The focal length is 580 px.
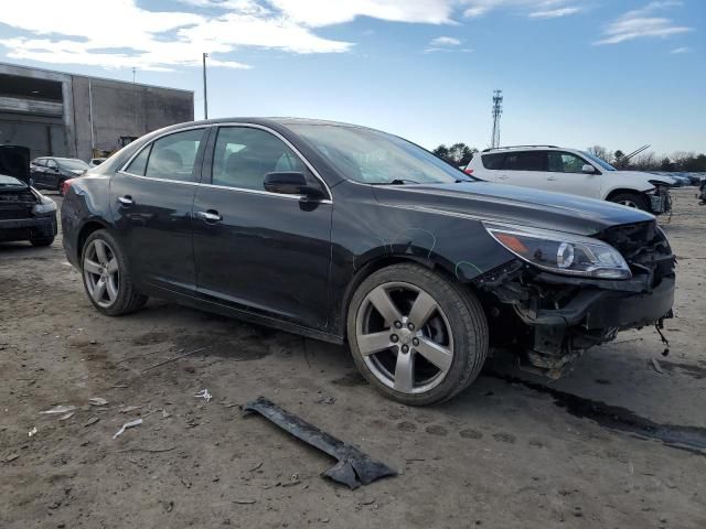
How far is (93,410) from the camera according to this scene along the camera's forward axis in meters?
3.13

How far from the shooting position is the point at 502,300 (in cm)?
281

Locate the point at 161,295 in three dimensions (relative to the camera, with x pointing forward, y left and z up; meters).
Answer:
(4.44, 1.47, -0.24)

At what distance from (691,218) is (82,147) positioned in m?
41.9

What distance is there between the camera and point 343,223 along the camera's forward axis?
10.9 feet

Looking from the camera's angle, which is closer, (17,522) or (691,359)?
(17,522)

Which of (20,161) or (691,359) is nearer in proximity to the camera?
(691,359)

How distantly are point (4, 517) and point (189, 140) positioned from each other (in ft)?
9.40

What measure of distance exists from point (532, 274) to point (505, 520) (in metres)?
1.13

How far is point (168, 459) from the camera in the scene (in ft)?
8.64

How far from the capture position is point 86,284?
16.6ft

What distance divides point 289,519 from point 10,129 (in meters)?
46.2

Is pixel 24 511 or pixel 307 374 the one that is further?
pixel 307 374

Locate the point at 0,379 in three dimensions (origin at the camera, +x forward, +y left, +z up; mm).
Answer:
(3531, 2157, -705)

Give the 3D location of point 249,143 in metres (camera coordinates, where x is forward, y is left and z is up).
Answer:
(3.94, 0.70, 0.82)

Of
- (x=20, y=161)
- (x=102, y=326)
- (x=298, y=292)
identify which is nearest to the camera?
(x=298, y=292)

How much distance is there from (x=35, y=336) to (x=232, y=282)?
1.72 metres

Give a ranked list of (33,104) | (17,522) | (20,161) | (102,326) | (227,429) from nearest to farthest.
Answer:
(17,522), (227,429), (102,326), (20,161), (33,104)

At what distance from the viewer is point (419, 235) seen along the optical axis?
3049 mm

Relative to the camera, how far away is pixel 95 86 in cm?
4484

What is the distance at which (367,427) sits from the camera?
296 centimetres

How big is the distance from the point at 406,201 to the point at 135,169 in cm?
258

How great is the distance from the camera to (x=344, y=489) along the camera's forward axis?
2402 mm
